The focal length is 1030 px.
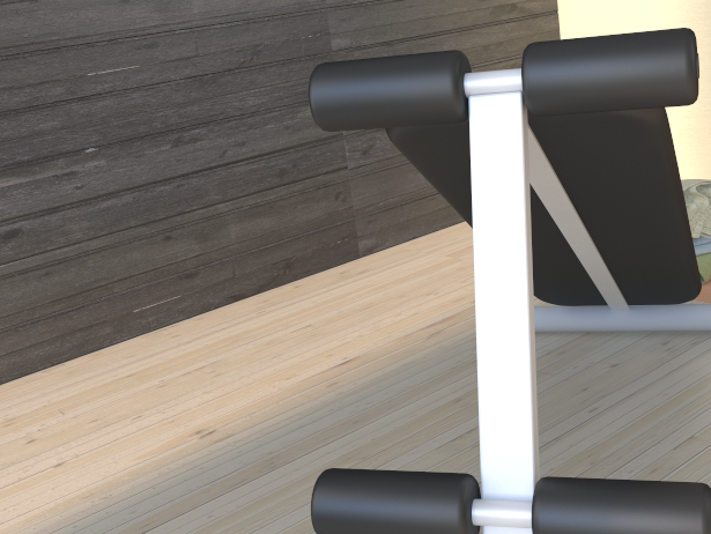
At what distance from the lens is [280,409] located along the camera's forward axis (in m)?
2.13

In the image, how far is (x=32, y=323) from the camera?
2.54m

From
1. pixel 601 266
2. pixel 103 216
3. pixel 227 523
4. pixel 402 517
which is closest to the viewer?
pixel 402 517

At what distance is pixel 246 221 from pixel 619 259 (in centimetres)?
132

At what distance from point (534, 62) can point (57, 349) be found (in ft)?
5.93

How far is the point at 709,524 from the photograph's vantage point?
1016mm

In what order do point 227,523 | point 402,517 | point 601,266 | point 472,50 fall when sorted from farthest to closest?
1. point 472,50
2. point 601,266
3. point 227,523
4. point 402,517

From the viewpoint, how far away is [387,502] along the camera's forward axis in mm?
1135

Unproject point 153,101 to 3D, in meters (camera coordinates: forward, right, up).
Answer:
(2.65, -0.52, 0.43)

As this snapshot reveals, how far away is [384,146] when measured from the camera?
317 centimetres

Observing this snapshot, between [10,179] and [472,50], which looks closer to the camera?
[10,179]

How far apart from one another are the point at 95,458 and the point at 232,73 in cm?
120

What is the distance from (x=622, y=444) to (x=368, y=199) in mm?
1531

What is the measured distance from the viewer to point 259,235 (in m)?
2.92

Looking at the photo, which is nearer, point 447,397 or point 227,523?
point 227,523

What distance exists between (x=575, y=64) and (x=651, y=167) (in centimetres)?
32

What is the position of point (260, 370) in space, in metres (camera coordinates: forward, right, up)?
(2.37, -0.22, -0.24)

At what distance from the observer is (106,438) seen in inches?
83.2

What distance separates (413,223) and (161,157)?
3.05ft

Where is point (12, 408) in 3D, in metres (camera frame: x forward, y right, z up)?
(2.35, -0.77, -0.32)

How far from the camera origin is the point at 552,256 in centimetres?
183

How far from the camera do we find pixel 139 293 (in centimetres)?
270
